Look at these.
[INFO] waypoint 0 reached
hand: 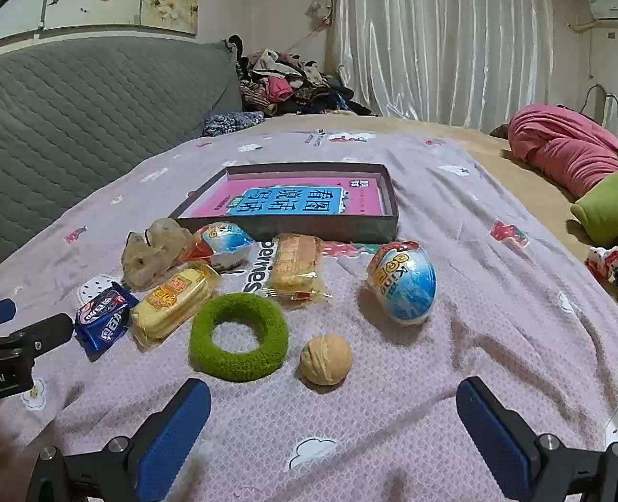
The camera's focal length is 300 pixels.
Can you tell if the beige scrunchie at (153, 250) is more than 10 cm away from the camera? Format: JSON {"result": true}
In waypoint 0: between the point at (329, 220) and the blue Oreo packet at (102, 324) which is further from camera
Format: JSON {"result": "point at (329, 220)"}
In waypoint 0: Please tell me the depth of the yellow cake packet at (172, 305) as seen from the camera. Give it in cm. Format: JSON {"result_cm": 22.2}
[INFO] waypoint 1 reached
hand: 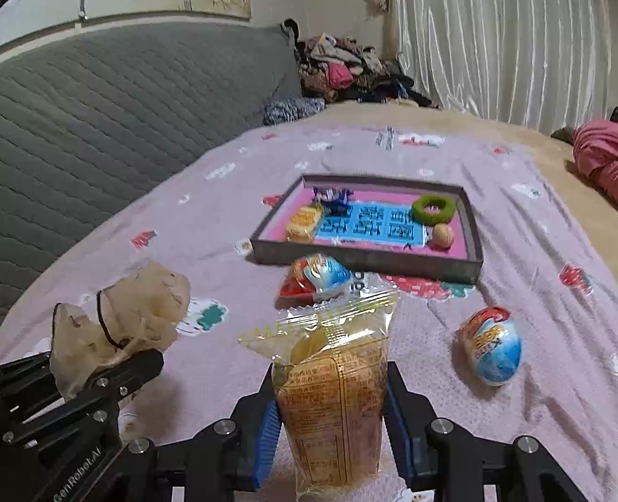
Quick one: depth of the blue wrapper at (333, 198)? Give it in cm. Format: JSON {"result_cm": 47.4}
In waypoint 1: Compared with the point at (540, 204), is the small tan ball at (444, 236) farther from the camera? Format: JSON {"result": false}
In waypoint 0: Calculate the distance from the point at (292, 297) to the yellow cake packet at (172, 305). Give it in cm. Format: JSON {"result_cm": 10.1}
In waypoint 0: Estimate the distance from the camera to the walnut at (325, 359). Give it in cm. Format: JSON {"result_cm": 16.3}
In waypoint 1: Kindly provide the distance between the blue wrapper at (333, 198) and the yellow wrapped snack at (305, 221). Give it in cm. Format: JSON {"result_cm": 7.7}
